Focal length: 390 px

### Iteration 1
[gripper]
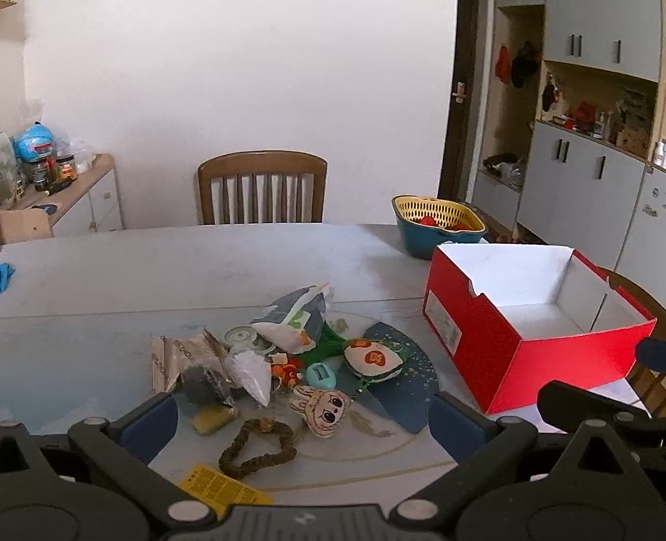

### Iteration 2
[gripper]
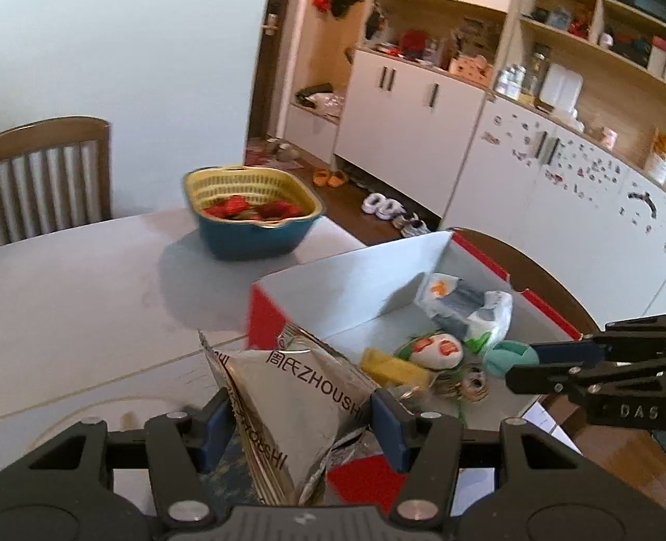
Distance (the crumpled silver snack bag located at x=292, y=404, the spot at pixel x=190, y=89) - 125.3 cm
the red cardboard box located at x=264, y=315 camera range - 30.7 cm
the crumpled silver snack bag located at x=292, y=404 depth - 13.3 cm
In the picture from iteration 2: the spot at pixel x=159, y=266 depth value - 46.6 cm
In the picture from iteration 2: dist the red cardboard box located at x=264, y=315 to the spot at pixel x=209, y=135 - 114.7 cm
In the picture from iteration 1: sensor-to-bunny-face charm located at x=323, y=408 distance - 35.9 cm
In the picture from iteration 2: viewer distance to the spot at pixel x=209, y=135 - 126.4 cm
